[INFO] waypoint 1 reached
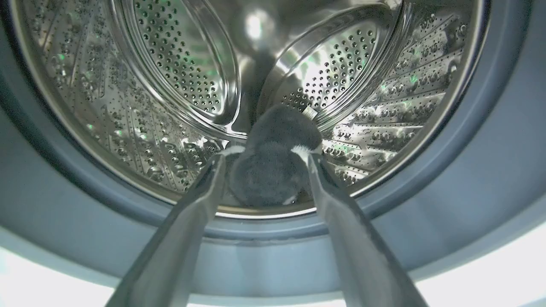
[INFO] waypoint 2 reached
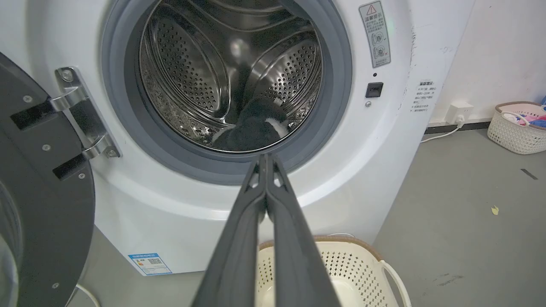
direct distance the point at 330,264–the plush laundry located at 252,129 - 38.4 centimeters
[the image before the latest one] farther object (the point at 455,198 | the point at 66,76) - the point at 66,76
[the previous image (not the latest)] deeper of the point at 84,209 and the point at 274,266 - the point at 274,266
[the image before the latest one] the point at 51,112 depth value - 14.7 centimeters
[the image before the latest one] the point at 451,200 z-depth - 13.8 centimeters
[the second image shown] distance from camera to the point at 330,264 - 50.5 centimeters
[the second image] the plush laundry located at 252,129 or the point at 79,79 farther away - the plush laundry located at 252,129
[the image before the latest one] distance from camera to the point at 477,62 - 14.4 centimeters
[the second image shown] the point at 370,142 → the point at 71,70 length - 43.8 centimeters
